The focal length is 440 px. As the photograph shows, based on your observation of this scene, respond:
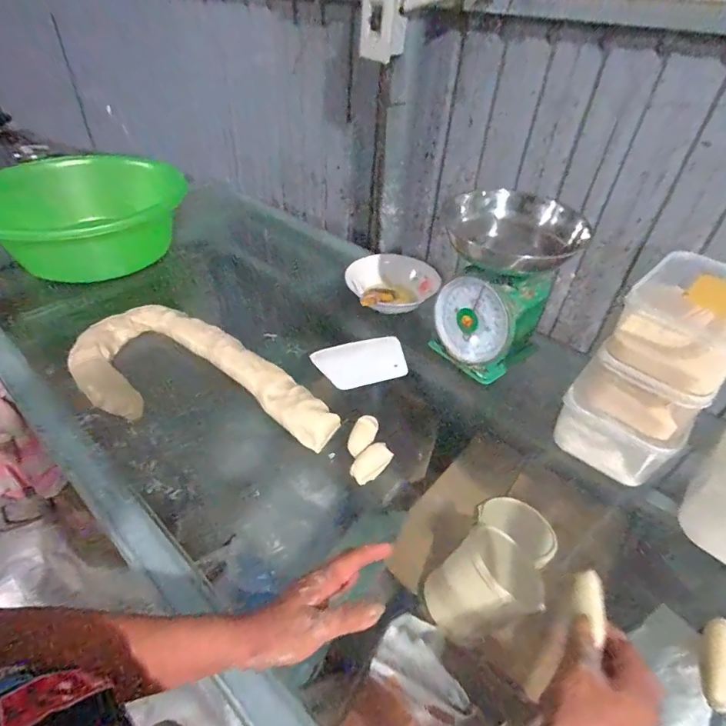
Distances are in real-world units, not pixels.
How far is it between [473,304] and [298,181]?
0.90m

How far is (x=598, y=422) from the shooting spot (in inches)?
21.48

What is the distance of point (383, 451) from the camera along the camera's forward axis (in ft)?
1.85

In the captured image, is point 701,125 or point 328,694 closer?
point 701,125

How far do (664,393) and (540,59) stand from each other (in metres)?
0.68

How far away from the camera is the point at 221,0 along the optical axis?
1079 mm

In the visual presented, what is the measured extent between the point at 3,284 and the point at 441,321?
0.93 meters

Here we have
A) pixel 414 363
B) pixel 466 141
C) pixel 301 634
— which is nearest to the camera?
pixel 301 634

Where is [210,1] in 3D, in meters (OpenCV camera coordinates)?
(-0.371, -0.878, 1.079)

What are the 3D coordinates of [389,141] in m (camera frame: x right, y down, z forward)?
(0.060, -0.504, 1.012)

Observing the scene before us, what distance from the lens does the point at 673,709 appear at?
0.68m

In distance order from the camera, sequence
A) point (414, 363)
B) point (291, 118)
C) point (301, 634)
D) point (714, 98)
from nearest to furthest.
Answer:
point (301, 634)
point (714, 98)
point (414, 363)
point (291, 118)

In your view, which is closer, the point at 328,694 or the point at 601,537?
the point at 328,694

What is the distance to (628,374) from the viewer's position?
0.50 m

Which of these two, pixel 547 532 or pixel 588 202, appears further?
pixel 547 532

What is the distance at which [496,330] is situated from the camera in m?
0.66

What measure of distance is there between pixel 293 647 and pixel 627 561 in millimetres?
942

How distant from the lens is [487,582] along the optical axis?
0.83 metres

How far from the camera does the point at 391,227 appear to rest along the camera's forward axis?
1090mm

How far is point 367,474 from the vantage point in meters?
0.55

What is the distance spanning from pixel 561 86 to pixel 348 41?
1.742ft

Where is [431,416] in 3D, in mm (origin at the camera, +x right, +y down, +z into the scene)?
(176, 138, 1146)

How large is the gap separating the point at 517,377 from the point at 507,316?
512mm
